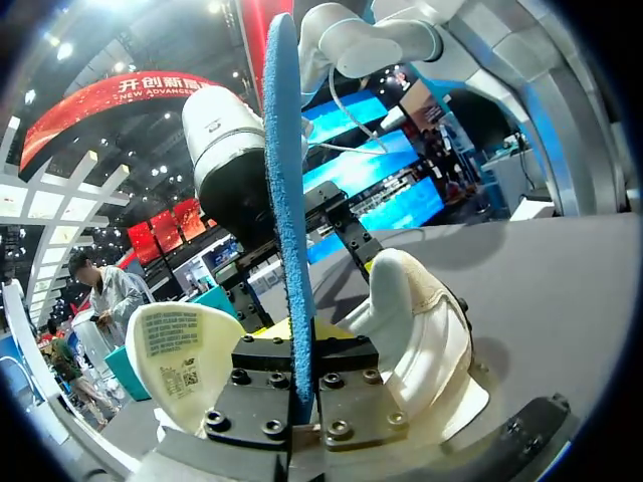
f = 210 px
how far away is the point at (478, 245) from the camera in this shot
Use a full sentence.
From where the picture was taken, the point at (478, 245) is about 0.258 meters away.

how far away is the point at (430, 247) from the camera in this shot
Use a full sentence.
From where the picture was taken, the point at (430, 247) is about 0.379 meters away.

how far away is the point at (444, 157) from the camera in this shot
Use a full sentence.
From where the picture was taken, the point at (444, 157) is about 3.115 meters away.

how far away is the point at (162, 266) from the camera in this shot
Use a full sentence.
From where the picture was taken, the point at (162, 266) is about 4.746 meters away.

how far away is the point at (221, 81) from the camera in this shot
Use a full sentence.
From where the picture was taken, the point at (221, 81) is about 3.646 meters away.

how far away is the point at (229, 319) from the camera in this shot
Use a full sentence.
From where the picture was taken, the point at (229, 319) is about 0.109 meters away.

